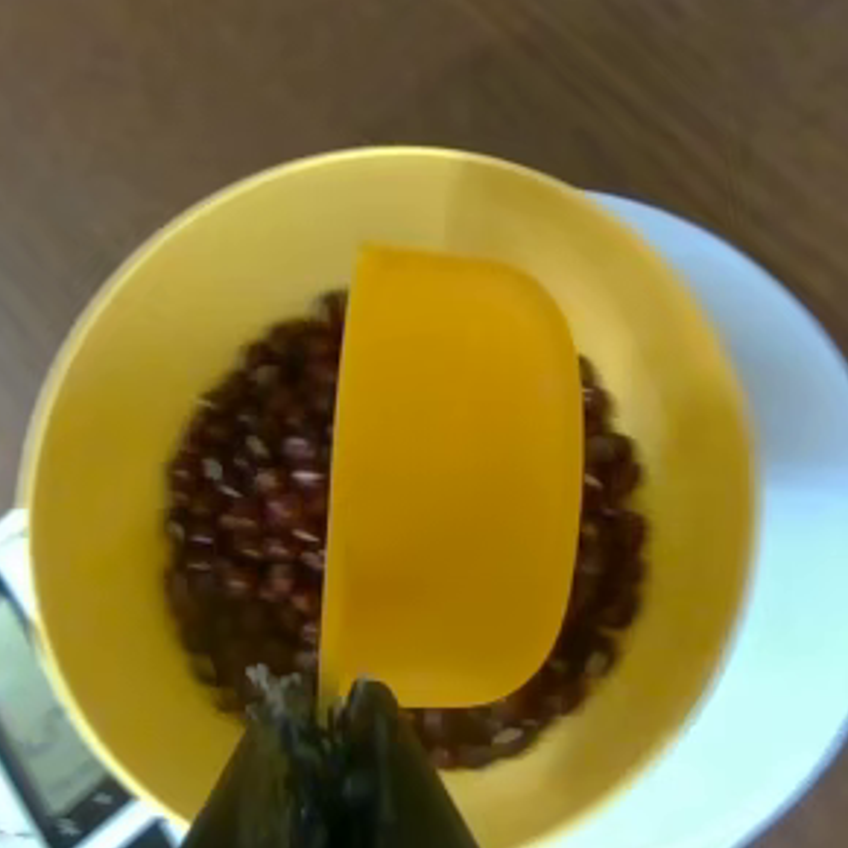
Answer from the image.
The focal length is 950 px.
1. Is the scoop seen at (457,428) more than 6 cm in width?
No
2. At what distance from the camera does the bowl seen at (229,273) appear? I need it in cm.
17.9 cm
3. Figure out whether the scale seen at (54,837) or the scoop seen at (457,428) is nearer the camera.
The scoop
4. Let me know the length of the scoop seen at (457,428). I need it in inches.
2.2 in
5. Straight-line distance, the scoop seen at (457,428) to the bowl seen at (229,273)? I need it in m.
0.078 m
